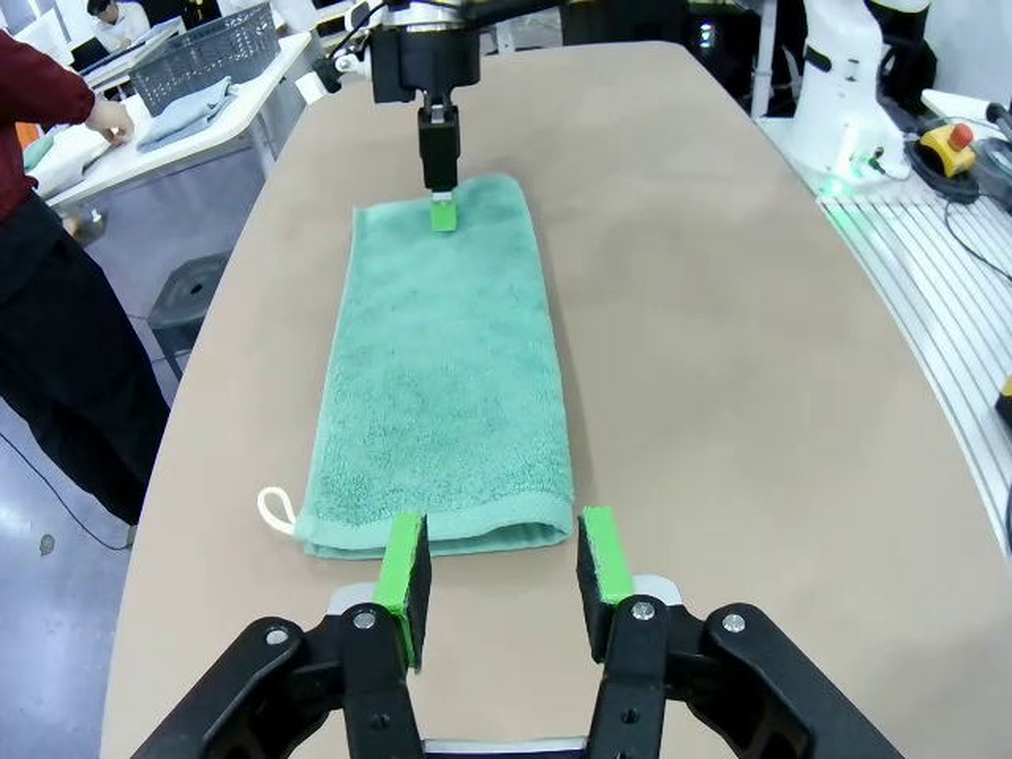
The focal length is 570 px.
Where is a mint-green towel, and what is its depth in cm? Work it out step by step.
Pixel: (445, 372)
Endpoints: (326, 374), (558, 360)
Apparent size = sqrt((558 - 326)^2 + (374 - 360)^2) = 232 px
True size ≈ 17.3 cm
Distance = focal length * true size / apparent size = 570 * 17.3 / 232 = 42.5 cm
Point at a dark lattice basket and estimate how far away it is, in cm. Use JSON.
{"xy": [207, 54], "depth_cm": 89.5}
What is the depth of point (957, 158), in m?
0.667
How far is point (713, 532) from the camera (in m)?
0.310
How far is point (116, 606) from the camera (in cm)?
124.7
